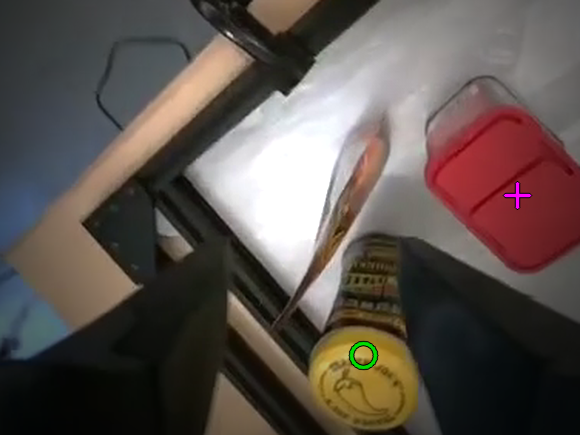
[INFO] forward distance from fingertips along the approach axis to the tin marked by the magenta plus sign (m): 0.087
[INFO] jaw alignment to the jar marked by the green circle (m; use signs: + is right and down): [+0.028, +0.089]
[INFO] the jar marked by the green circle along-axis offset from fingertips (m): 0.078
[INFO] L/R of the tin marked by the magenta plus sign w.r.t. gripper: right
